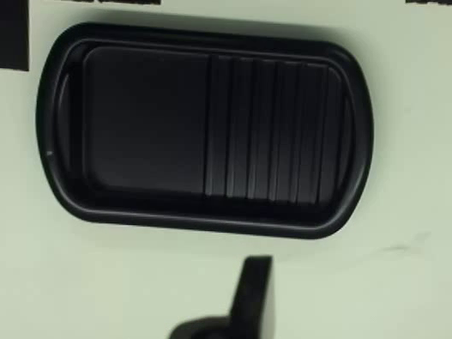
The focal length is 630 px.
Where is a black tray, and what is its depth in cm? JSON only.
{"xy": [206, 127], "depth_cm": 50.5}
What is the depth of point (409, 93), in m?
0.499
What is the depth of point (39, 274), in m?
0.540
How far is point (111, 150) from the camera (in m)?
0.511
